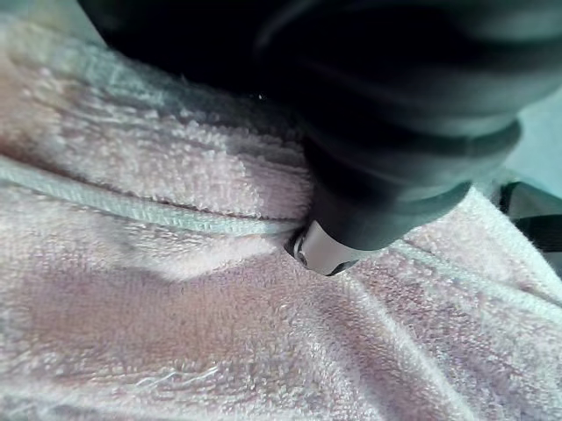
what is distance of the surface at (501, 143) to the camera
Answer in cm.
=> 4.4 centimeters.
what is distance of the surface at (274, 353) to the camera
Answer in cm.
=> 9.3 centimeters.
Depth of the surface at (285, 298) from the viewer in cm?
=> 9.7 centimeters.
